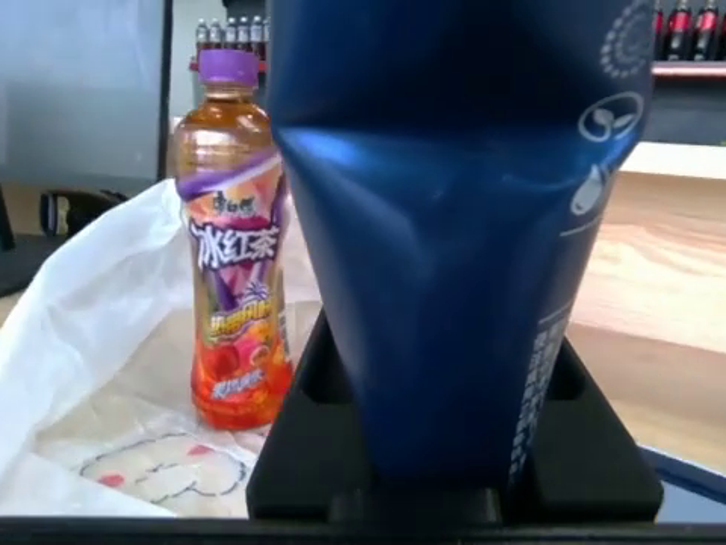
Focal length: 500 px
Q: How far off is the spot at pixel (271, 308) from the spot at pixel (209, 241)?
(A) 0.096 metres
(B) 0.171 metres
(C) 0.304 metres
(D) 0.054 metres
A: (D)
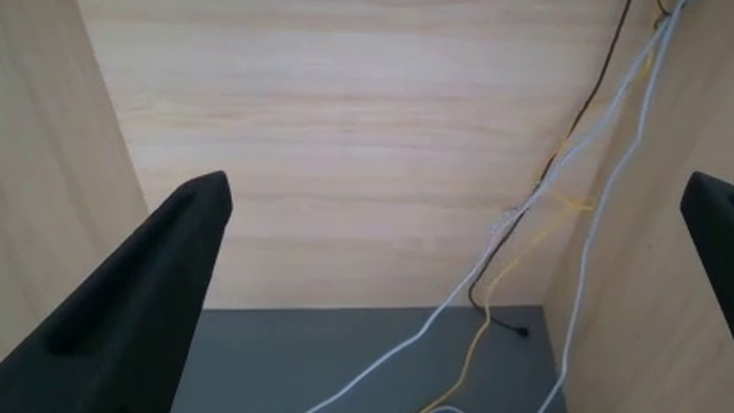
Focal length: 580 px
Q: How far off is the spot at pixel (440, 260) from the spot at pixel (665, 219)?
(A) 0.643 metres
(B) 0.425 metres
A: (B)
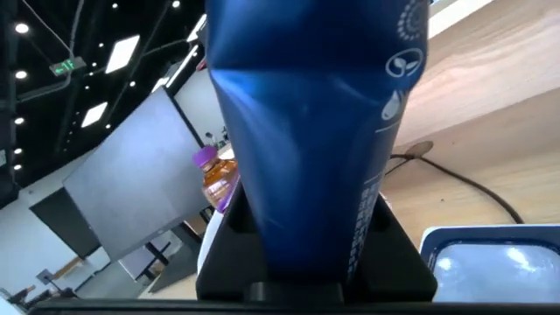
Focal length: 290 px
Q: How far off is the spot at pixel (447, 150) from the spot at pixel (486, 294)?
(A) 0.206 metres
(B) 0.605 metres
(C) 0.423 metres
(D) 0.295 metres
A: (D)
